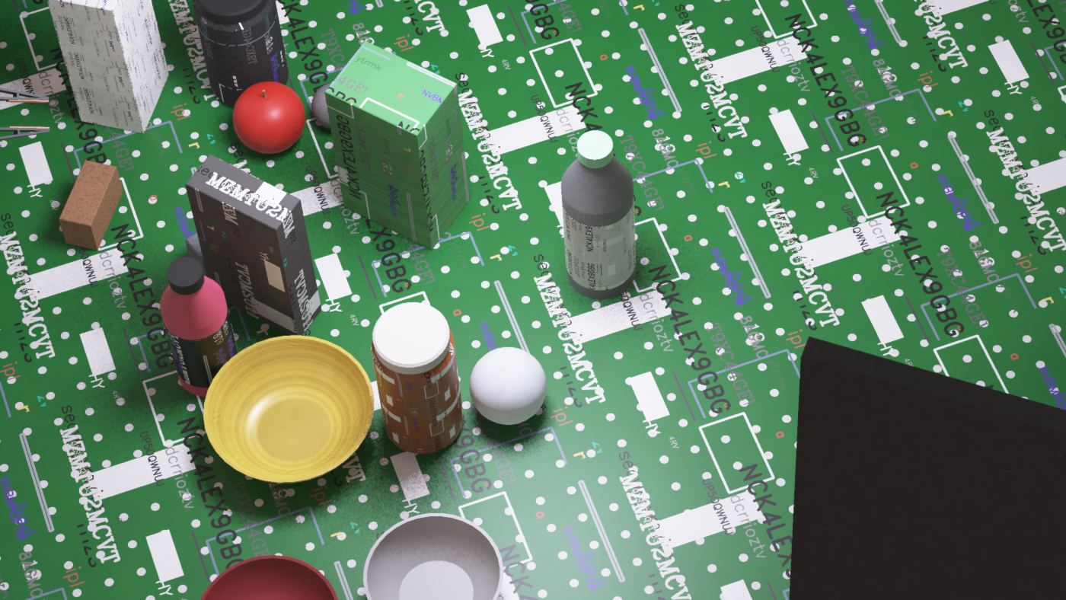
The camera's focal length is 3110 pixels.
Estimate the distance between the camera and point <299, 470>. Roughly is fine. 2.7 m
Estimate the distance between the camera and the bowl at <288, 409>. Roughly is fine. 2.7 m
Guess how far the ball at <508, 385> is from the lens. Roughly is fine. 2.6 m
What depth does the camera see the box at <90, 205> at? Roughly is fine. 2.8 m
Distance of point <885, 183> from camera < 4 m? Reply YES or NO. YES
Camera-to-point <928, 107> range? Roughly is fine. 2.9 m
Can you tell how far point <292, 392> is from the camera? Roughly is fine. 2.7 m
